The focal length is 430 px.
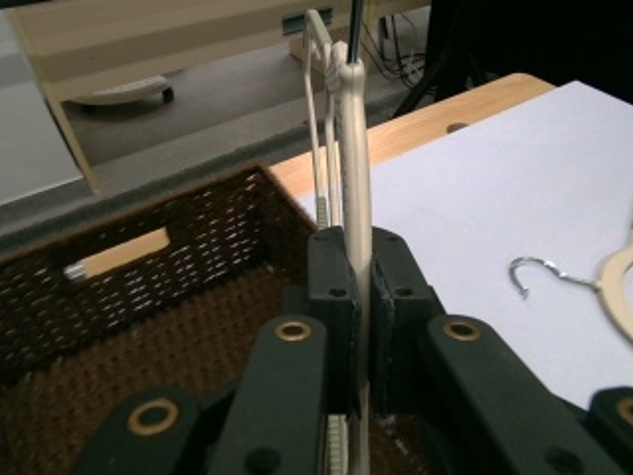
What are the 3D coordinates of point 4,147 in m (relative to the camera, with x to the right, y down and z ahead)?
(-0.879, -0.254, 1.185)

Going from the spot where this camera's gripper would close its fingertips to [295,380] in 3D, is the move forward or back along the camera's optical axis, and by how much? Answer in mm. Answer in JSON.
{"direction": "back", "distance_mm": 54}

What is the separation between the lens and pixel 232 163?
1.549 metres

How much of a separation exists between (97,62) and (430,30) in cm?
112.8

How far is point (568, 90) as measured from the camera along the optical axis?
2.309 feet

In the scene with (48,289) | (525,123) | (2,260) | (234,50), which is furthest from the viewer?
(234,50)

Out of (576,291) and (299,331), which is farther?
(576,291)

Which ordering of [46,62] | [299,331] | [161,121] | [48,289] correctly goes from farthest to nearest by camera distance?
[161,121]
[46,62]
[48,289]
[299,331]

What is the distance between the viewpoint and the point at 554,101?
67.6 centimetres

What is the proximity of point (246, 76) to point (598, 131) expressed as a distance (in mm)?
1697

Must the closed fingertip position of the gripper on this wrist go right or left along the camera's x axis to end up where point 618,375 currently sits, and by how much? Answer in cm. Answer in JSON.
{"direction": "right", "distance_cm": 24.4}

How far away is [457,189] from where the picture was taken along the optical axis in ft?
1.734

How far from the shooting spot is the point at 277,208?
352 millimetres

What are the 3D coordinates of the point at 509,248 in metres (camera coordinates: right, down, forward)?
(0.205, 0.012, 0.460)

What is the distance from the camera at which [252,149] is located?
5.286ft

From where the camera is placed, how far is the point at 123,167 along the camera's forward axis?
1.525 metres

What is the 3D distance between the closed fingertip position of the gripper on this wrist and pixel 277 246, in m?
0.278

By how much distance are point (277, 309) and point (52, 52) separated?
1199 mm

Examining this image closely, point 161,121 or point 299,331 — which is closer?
point 299,331

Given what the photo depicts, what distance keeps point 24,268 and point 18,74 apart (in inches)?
43.16

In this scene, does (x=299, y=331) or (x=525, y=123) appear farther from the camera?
(x=525, y=123)

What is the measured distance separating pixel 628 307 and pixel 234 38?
1399 mm

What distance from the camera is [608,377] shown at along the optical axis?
14.13 inches

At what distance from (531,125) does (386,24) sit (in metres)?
1.669

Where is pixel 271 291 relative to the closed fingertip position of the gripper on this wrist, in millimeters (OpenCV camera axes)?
(-50, 45, 297)

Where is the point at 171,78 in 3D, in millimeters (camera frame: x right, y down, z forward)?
(-686, -751, 2003)

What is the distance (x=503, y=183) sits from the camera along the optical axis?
0.537 metres
